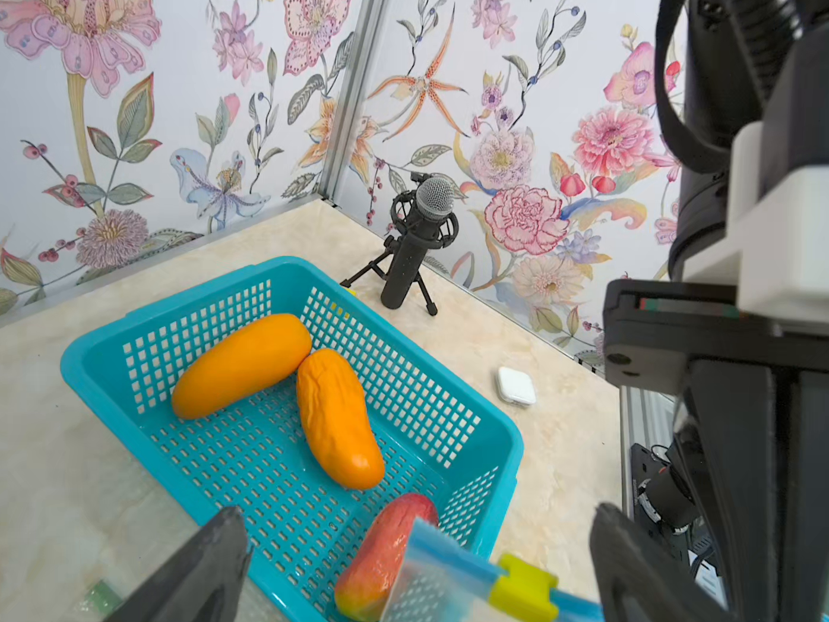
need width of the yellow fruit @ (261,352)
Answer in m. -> 0.058
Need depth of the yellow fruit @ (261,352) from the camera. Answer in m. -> 0.410
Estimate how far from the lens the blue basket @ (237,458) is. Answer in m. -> 0.392
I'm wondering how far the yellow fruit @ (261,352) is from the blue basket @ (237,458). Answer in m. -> 0.099
